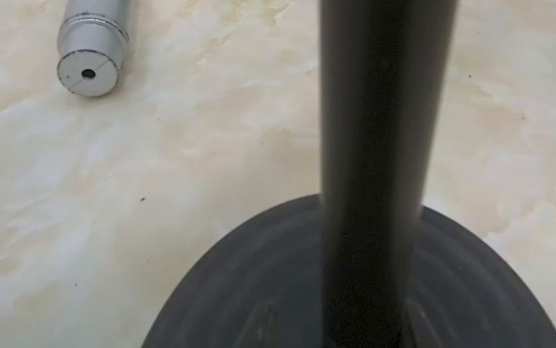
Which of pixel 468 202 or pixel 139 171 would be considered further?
pixel 139 171

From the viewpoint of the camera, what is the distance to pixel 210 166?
18.9 centimetres

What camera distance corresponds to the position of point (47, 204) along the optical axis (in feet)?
0.606

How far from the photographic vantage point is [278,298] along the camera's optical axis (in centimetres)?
11.7

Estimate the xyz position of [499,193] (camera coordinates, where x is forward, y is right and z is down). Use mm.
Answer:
(166, 87, 7)

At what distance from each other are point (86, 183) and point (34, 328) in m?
0.054

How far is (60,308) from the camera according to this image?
15.7cm

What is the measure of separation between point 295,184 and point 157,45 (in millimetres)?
129

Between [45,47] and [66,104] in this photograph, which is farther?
[45,47]

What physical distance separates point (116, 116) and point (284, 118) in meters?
0.078

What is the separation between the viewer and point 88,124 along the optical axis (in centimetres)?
21.3

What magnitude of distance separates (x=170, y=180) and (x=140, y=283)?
4.1 cm

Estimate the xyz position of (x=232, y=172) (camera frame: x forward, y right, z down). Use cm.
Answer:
(18.6, -1.7, -0.2)

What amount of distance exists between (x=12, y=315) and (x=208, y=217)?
0.204 feet

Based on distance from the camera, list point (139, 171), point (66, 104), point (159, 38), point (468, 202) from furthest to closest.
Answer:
1. point (159, 38)
2. point (66, 104)
3. point (139, 171)
4. point (468, 202)

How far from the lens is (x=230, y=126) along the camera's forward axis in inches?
8.01

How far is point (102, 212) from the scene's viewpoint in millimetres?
179

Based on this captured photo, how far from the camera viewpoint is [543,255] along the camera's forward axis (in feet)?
0.487

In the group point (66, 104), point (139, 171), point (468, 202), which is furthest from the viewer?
point (66, 104)

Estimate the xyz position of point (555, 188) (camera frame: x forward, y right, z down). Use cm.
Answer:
(16.5, 11.0, 0.6)

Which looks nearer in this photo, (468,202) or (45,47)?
(468,202)

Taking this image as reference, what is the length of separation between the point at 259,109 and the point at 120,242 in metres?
0.078

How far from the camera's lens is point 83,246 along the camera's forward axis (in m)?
0.171
